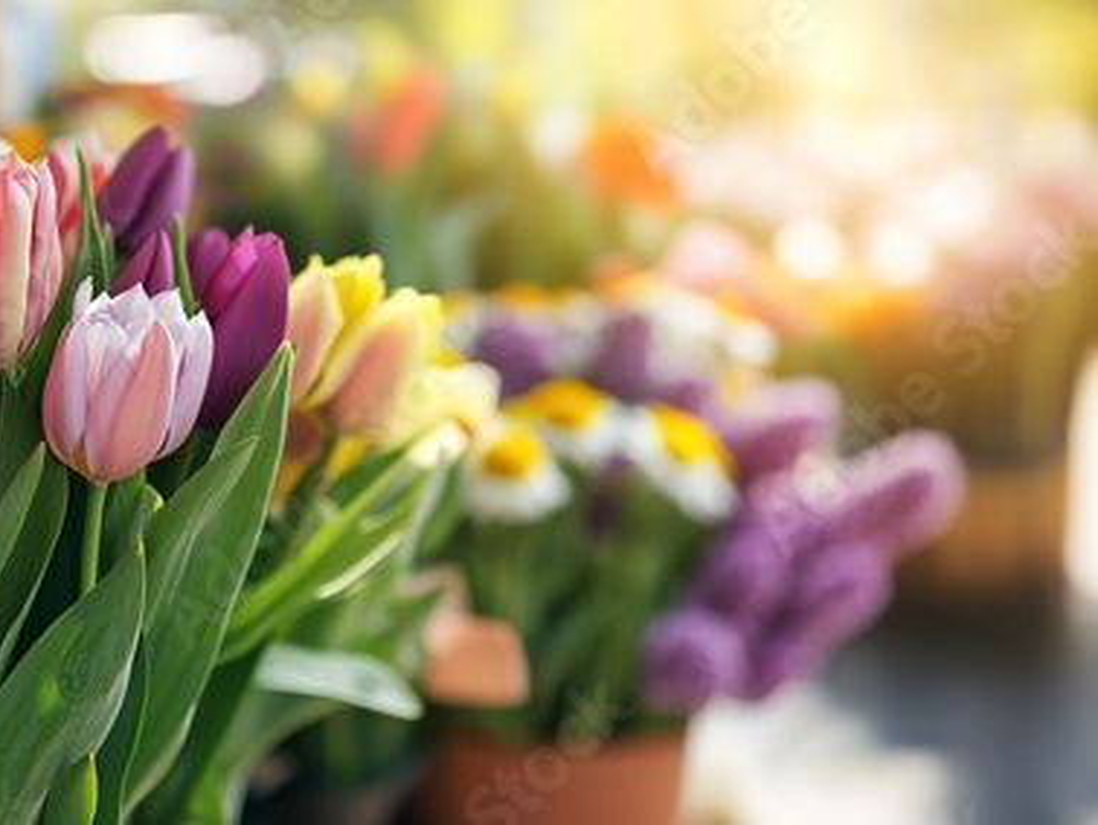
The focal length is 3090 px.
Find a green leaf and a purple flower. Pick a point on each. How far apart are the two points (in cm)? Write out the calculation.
Green leaf: pixel (201, 585), depth ≈ 94.5 cm
Purple flower: pixel (239, 309), depth ≈ 93.7 cm
Difference in the image plane ≈ 8.5 cm
Depth difference = 94.5 - 93.7 = 0.8 cm
Distance = √(difference in the image plane² + depth difference²) = √(8.5² + 0.8²) = 8.5 cm
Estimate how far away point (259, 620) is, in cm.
103.0
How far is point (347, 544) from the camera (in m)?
1.040
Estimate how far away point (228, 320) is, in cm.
93.8
